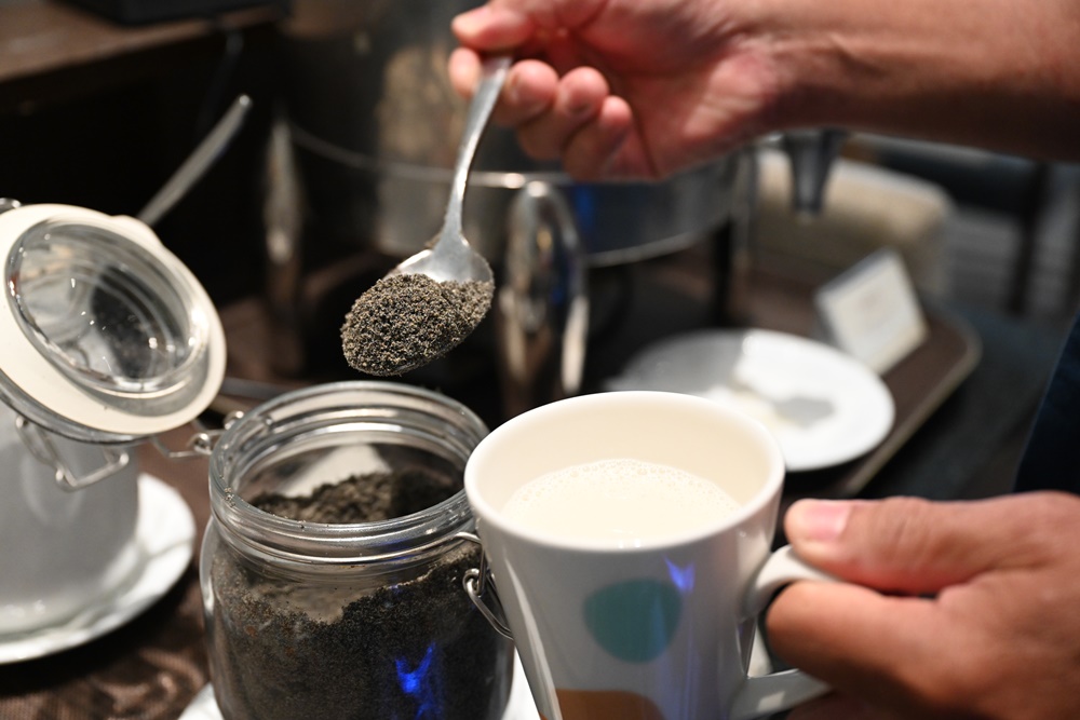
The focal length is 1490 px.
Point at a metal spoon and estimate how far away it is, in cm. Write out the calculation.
Pixel: (430, 275)
Edges: (389, 375), (510, 59)
Apparent size = √((510 - 389)² + (375 - 59)²) = 338 px
True size ≈ 11.7 cm
Depth = focal length × true size / apparent size = 1490 × 11.7 / 338 = 51.6 cm
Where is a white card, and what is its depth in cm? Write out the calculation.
Pixel: (873, 311)
Edges: (860, 262), (888, 369)
Apparent size = √((888 - 860)² + (369 - 262)²) = 111 px
True size ≈ 6.7 cm
Depth = focal length × true size / apparent size = 1490 × 6.7 / 111 = 89.9 cm
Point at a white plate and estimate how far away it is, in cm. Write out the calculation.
Pixel: (775, 390)
Edges: (642, 351), (892, 422)
Apparent size = √((892 - 642)² + (422 - 351)²) = 260 px
True size ≈ 15.0 cm
Depth = focal length × true size / apparent size = 1490 × 15.0 / 260 = 86.0 cm
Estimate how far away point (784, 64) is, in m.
0.722
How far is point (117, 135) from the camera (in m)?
0.900
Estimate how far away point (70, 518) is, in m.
0.566
